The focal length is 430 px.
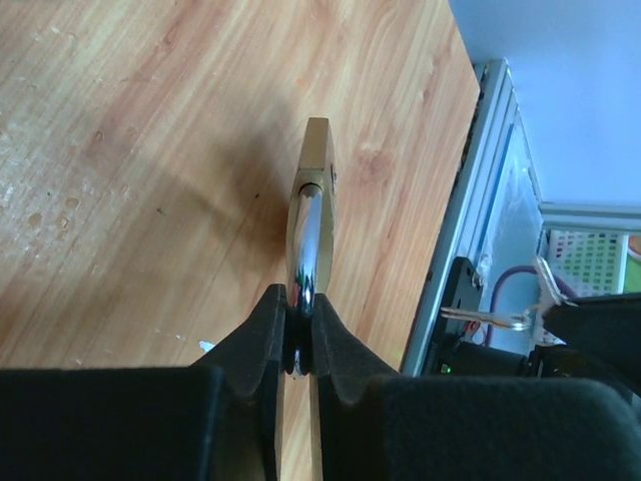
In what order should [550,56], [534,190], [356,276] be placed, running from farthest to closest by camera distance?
[534,190] > [550,56] > [356,276]

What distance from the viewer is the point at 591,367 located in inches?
11.23

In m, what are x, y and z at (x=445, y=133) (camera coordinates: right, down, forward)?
(0.097, -0.083, 0.344)

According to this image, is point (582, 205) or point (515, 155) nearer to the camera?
point (515, 155)

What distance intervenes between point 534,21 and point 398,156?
0.752 feet

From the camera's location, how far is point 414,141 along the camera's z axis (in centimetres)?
30.3

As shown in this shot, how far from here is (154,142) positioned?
0.15 meters

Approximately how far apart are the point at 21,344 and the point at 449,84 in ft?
1.07

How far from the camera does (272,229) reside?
197 mm

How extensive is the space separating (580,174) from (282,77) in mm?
512

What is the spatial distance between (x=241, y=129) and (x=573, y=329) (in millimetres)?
169

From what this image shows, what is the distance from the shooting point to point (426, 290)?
363 mm

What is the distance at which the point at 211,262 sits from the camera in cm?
17.0

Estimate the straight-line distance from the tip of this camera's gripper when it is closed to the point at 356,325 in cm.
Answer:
12.2

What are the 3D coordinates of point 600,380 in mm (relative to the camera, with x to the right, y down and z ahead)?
(175, 87, 275)

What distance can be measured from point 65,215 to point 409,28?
0.797 ft

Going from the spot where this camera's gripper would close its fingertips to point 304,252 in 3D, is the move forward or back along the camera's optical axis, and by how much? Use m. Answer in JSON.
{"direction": "back", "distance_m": 0.030}

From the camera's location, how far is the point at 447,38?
0.33 m

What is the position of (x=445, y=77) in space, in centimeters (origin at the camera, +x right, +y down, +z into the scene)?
(9.4, -12.4, 33.4)

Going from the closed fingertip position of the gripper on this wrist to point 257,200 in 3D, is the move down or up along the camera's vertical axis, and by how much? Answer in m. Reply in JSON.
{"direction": "up", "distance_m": 0.037}

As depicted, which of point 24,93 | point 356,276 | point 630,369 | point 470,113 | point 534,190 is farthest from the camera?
point 534,190

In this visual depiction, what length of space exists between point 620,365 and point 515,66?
356 mm

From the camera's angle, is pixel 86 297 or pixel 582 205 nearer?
pixel 86 297

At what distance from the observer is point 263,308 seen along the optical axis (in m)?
0.12

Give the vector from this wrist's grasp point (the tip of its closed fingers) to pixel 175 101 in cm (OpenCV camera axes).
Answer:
(-4.3, -6.9, 0.2)

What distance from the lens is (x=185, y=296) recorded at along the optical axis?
16.2 cm

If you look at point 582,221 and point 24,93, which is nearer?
point 24,93
